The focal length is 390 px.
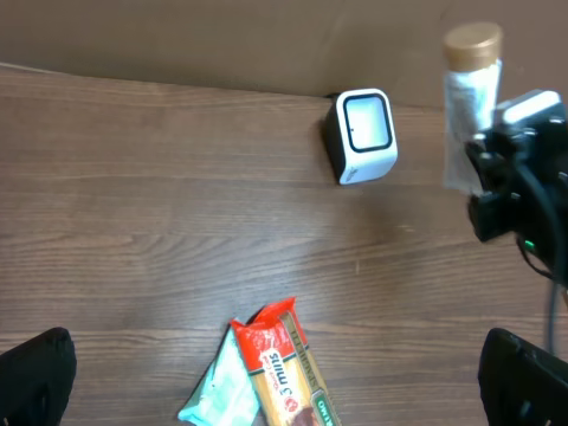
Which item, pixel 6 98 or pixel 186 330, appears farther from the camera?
pixel 6 98

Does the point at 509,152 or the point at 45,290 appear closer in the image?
the point at 509,152

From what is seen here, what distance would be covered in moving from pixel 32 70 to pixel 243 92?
1.054 feet

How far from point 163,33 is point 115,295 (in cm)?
36.3

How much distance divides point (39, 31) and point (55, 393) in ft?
1.951

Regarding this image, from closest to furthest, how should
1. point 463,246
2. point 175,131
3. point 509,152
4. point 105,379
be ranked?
point 509,152 < point 105,379 < point 175,131 < point 463,246

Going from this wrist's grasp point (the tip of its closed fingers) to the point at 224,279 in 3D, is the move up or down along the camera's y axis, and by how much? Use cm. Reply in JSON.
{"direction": "down", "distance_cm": 5.7}

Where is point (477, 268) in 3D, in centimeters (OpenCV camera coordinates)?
(31.0, 8.8, 62.3)

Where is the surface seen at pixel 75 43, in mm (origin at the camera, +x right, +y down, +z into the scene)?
(-299, -243, 537)

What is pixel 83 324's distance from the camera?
1.520 feet

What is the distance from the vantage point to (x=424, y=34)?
55.9 centimetres

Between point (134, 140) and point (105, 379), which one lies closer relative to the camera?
point (105, 379)

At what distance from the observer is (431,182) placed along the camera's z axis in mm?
662

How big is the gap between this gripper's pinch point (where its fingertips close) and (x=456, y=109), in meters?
0.389

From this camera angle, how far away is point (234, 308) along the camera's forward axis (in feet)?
1.680

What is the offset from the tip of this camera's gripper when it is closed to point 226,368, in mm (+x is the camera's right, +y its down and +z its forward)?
(-67, 156, 371)

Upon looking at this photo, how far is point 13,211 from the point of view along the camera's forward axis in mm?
490

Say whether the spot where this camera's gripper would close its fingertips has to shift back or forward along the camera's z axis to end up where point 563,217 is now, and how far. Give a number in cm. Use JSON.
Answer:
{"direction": "forward", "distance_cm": 21.8}

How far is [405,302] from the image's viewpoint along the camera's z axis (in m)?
0.572

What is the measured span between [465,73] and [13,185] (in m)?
0.563

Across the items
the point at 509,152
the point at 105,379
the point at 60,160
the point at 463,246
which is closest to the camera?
the point at 509,152

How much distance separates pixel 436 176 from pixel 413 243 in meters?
0.136

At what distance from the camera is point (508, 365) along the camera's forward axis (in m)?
0.084

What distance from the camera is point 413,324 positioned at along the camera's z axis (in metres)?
0.563

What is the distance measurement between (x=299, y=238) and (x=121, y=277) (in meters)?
0.252

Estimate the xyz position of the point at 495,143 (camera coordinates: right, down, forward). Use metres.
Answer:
(0.178, -0.059, 0.328)

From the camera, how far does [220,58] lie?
1.906 ft
